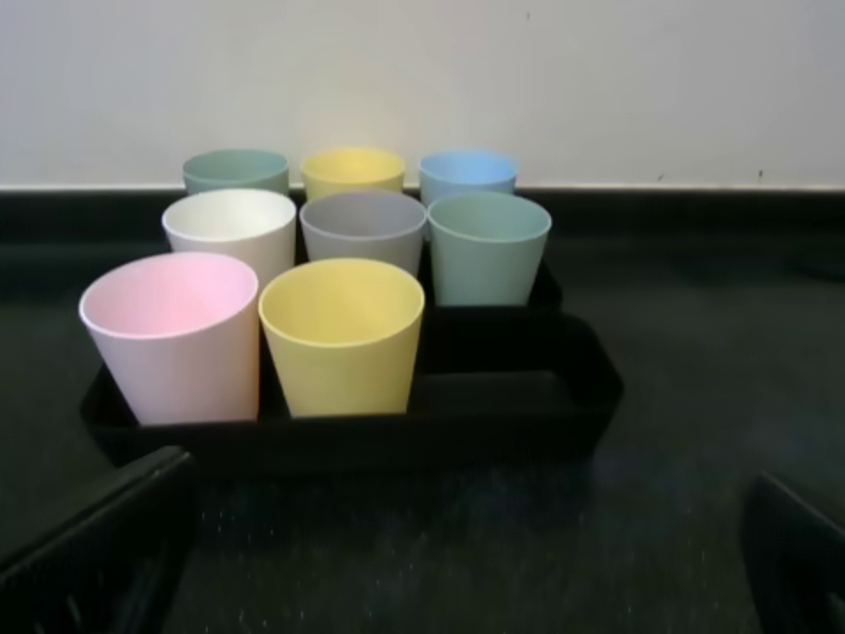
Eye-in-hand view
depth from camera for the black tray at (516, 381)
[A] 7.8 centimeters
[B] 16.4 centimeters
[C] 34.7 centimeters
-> C
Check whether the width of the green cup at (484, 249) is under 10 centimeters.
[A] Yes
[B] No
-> A
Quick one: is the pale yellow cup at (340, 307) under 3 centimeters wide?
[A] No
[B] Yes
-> A
